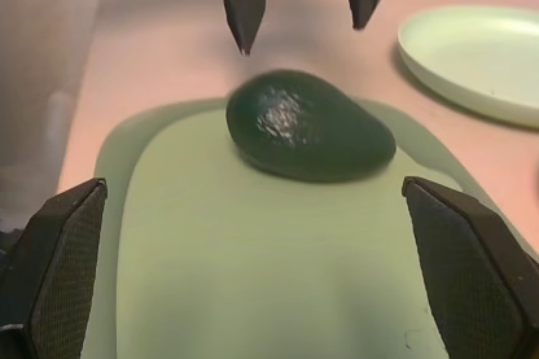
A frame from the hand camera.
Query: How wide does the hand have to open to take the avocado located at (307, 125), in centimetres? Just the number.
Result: 5.8
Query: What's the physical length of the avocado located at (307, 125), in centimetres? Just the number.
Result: 9.6
